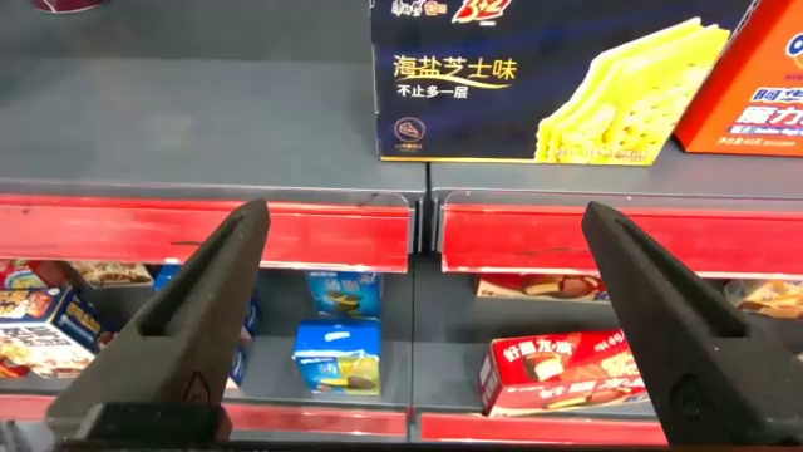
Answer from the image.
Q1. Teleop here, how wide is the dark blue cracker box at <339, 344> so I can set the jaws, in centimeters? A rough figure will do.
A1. Approximately 10 cm.

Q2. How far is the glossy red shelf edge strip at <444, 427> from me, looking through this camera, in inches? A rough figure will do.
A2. Roughly 22 in.

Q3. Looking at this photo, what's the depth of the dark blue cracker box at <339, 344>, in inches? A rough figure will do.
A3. I'd estimate 19 in.

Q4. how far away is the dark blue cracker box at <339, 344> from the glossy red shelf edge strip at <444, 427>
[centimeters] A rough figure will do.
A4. Straight line: 20 cm.

